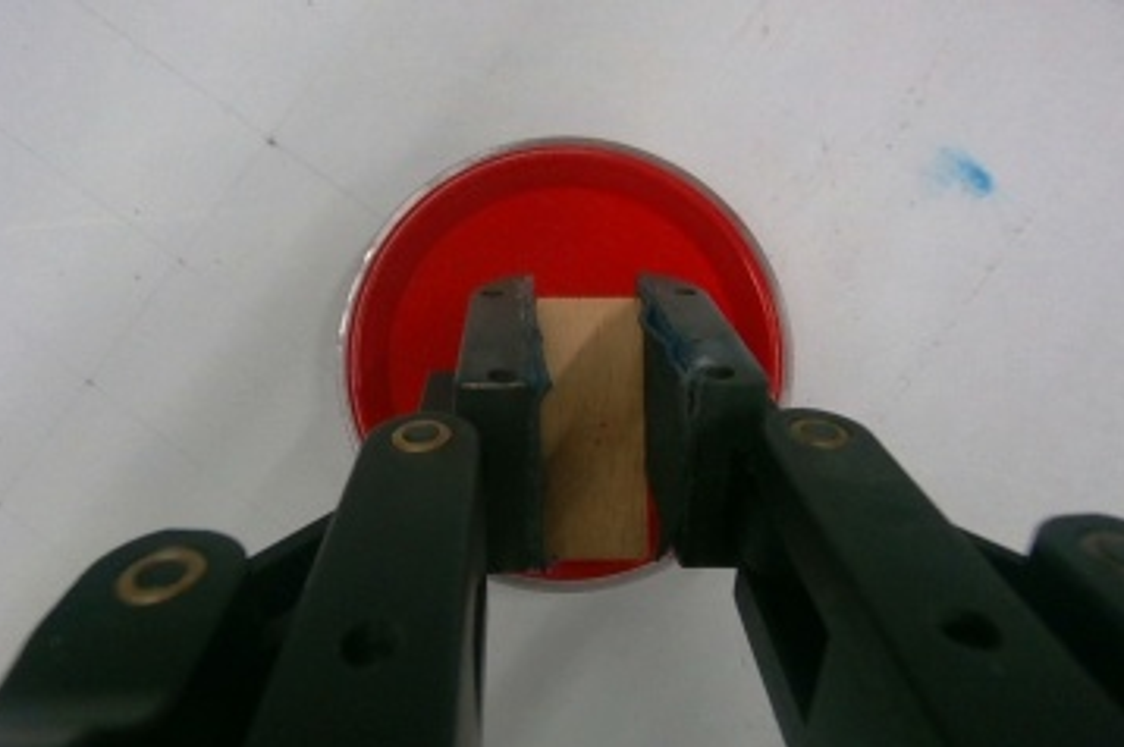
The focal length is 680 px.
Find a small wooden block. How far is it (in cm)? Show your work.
Position in the image: (594, 431)
Edges: (583, 299), (602, 562)
Size in the image = sqrt((602 - 583)^2 + (562 - 299)^2) = 264 px
Actual size ≈ 3.7 cm
Distance = focal length * actual size / size in the image = 680 * 3.7 / 264 = 9.5 cm
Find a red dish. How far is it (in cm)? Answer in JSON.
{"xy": [572, 214], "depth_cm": 12.2}
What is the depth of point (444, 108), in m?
0.14
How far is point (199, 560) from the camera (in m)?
0.06
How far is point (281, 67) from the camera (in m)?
0.14
